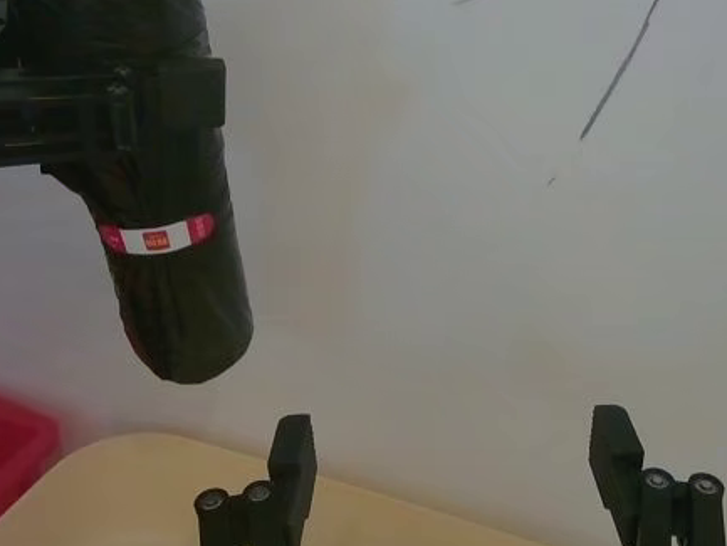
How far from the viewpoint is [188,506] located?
389 millimetres

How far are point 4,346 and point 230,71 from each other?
22.9cm

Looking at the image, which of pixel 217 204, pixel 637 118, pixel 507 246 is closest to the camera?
pixel 217 204

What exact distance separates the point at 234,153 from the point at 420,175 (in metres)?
0.090

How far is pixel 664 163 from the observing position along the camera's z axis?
0.284 metres

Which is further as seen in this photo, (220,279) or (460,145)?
(460,145)

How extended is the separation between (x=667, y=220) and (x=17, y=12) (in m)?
0.264

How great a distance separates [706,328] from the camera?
32.3 cm

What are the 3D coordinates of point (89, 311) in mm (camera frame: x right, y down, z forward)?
(-154, 22, 386)

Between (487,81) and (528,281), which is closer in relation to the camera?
(487,81)

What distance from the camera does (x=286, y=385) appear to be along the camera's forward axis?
0.379 meters

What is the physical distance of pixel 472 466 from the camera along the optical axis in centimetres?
37.7

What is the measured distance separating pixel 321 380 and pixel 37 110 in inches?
9.52

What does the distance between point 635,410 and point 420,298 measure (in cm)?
13.4

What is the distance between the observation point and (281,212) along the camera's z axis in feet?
1.097

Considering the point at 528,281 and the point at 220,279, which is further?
the point at 528,281

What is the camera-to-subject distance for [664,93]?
26.9 cm

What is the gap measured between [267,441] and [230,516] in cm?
25.8

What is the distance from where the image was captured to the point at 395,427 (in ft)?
1.233

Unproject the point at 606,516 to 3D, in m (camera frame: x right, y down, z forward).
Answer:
(0.143, 0.144, 0.373)

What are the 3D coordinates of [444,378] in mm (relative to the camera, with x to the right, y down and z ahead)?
(44, 58, 357)

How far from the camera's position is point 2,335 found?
1.334 ft

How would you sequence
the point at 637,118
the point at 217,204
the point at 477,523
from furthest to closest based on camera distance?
the point at 477,523 > the point at 637,118 > the point at 217,204
